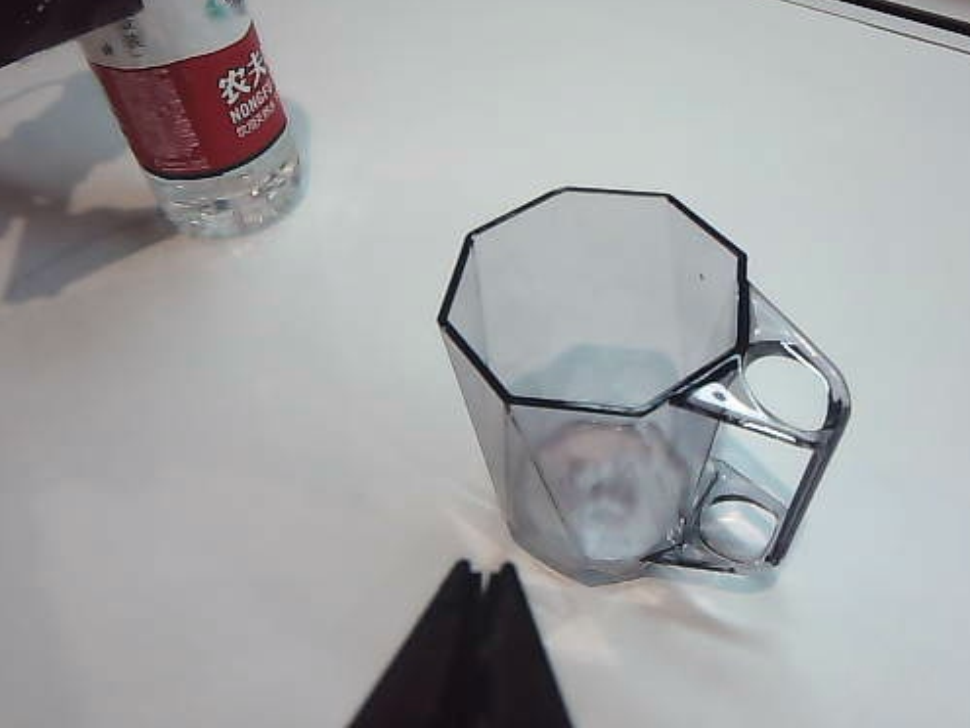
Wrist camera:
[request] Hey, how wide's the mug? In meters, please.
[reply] 0.088
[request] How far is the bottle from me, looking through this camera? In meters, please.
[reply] 0.341
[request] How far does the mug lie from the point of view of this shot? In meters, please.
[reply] 0.295
